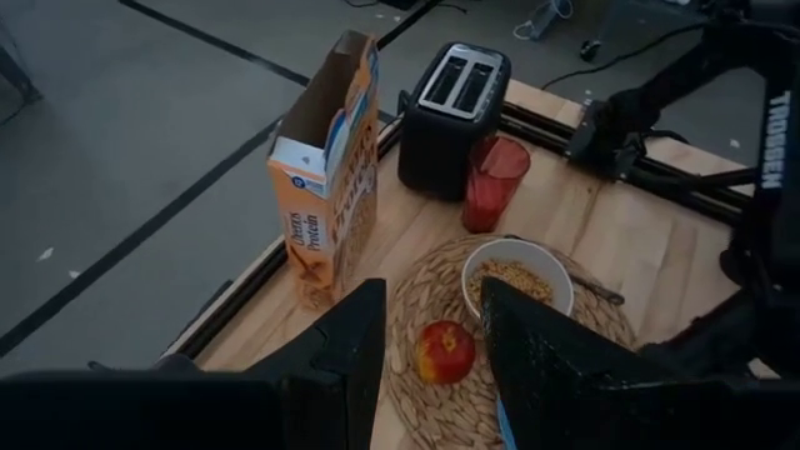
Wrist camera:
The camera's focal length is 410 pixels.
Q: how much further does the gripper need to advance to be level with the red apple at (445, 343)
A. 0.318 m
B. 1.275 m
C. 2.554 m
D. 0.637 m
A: A
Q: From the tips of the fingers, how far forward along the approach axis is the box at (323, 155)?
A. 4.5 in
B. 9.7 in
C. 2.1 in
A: B
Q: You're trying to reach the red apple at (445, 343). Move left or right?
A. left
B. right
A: B
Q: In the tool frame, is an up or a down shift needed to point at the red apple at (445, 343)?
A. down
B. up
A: A
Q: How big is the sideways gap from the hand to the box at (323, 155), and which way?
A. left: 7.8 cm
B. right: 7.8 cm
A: A
